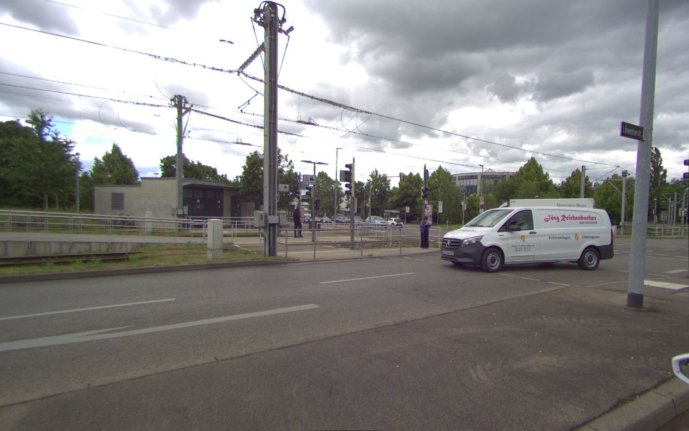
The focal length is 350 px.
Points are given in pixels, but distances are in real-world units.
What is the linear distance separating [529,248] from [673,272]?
155 inches

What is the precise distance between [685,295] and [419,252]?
794cm

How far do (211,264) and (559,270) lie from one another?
973 cm

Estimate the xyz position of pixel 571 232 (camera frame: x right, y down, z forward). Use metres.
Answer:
(6.80, 0.41, 10.68)

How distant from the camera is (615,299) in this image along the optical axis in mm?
5943

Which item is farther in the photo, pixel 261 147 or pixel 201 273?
pixel 261 147

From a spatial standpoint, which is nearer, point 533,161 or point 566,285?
point 566,285

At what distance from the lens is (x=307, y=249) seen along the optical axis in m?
14.1

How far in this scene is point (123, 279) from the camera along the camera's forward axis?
759 cm

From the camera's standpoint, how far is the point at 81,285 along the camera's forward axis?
7027 millimetres

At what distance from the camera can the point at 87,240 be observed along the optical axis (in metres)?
13.7

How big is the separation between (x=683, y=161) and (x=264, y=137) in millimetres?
10981

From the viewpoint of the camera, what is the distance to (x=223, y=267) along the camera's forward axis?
9.52 metres

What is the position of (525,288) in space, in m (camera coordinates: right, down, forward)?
(3.45, 1.31, 6.83)

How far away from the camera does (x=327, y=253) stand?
42.3 ft

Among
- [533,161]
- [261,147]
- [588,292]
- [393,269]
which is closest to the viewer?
[588,292]

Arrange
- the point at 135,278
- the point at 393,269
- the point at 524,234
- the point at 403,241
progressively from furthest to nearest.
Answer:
the point at 403,241 → the point at 524,234 → the point at 393,269 → the point at 135,278

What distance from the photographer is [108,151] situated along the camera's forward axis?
4160 centimetres

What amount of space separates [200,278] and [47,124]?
26466mm

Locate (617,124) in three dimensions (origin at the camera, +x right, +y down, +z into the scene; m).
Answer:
(3.90, -1.29, 5.09)

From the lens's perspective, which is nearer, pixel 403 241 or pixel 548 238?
pixel 548 238

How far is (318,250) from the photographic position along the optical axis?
44.8ft

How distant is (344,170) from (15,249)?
489 inches
